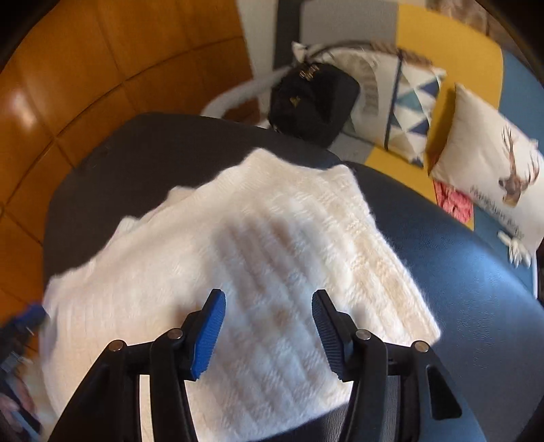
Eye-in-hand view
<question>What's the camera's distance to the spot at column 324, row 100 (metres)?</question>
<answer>0.448 m.</answer>
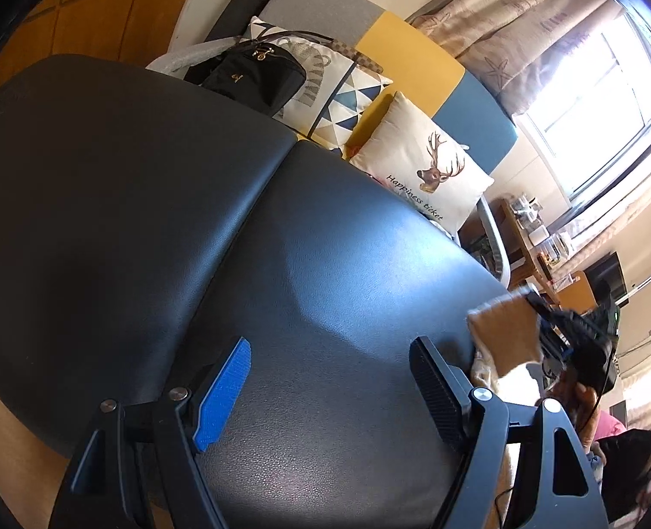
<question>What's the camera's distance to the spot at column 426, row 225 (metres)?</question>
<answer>0.513 m.</answer>
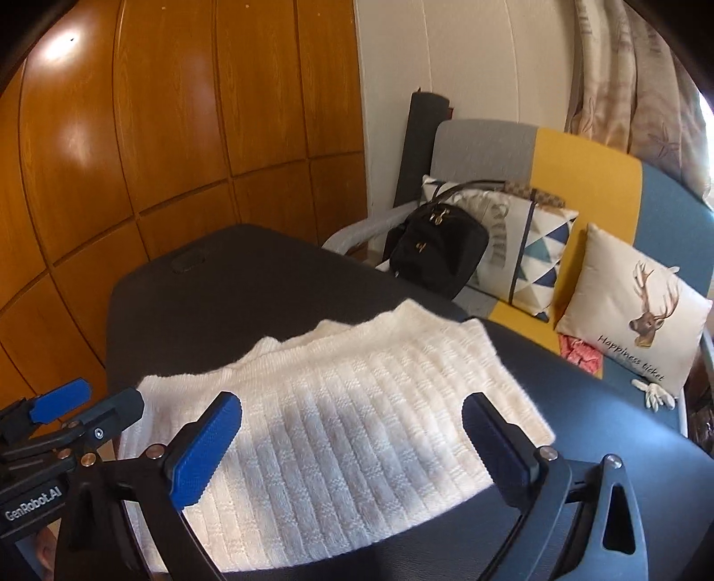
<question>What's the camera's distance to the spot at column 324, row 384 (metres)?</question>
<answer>0.301 m.</answer>
